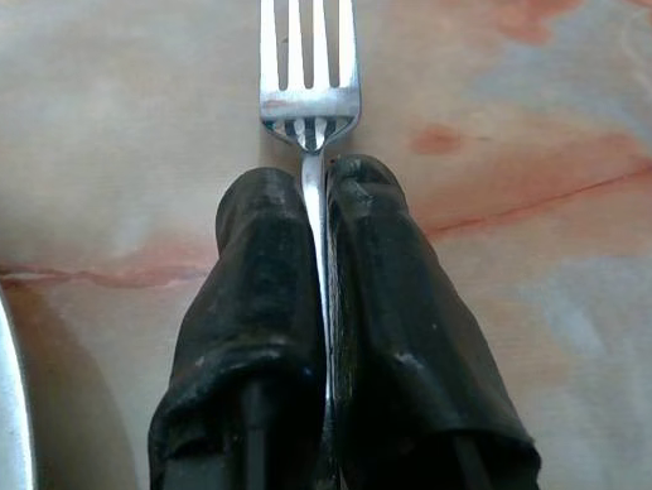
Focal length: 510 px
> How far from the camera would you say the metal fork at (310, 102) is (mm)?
It's 125 mm away.
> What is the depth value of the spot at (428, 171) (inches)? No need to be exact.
5 in or so.
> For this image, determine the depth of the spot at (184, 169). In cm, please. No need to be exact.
Roughly 12 cm.
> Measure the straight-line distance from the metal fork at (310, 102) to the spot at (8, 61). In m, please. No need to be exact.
Looks like 0.08 m.
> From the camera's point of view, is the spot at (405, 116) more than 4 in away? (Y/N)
Y
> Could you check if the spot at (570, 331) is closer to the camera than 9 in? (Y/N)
Y
